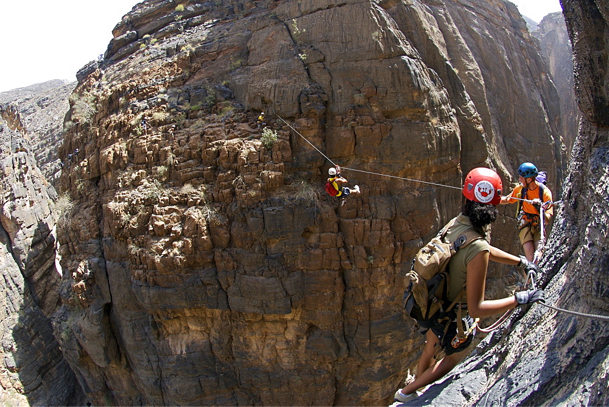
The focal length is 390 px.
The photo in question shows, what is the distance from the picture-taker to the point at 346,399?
419 inches

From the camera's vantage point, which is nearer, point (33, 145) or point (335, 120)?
point (335, 120)

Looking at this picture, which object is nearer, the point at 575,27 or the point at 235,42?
the point at 575,27

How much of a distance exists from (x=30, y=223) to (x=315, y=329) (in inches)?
513

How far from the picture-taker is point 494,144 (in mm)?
13695

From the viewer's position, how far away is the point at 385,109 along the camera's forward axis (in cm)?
1017

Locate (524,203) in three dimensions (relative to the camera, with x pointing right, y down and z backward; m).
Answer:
(3.30, 0.00, -5.87)

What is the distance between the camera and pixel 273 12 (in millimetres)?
12492

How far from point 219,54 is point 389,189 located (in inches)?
283

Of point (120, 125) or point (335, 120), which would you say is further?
point (120, 125)

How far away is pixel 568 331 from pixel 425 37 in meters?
10.4

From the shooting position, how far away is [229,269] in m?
10.2

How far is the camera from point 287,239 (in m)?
10.0

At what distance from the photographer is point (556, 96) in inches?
754

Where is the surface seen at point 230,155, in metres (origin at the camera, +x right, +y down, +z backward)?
(-1.97, -1.29, -10.41)

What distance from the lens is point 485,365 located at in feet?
13.0

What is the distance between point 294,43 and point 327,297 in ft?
23.7

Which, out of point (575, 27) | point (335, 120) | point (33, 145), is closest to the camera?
point (575, 27)

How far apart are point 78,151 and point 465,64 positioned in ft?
45.5

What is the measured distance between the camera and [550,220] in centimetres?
573

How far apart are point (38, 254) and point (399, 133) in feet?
49.9

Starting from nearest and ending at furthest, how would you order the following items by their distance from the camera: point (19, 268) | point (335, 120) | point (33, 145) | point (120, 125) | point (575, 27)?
1. point (575, 27)
2. point (335, 120)
3. point (120, 125)
4. point (19, 268)
5. point (33, 145)

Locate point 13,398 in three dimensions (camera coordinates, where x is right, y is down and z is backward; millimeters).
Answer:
(-10243, 6839, -13734)
